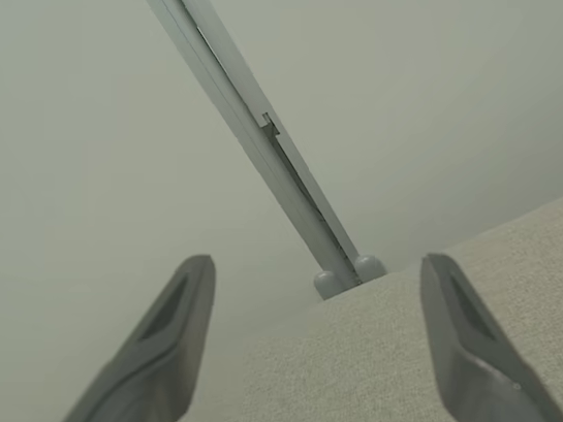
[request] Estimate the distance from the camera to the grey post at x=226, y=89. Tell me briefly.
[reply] I'd say 72.7cm.
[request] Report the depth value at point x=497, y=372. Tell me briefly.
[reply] The depth is 7.7cm.
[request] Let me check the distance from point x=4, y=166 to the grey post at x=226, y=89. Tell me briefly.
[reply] approx 37.9cm
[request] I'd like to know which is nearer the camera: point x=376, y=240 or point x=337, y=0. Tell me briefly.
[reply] It's point x=337, y=0.
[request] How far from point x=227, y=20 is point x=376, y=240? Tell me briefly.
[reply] ~38.4cm
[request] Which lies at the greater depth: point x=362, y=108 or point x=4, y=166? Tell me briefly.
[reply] I'd go with point x=4, y=166.
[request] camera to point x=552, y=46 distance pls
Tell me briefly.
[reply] Somewhere near 63.2cm.
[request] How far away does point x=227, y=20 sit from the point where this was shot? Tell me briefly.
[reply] Around 68.0cm.
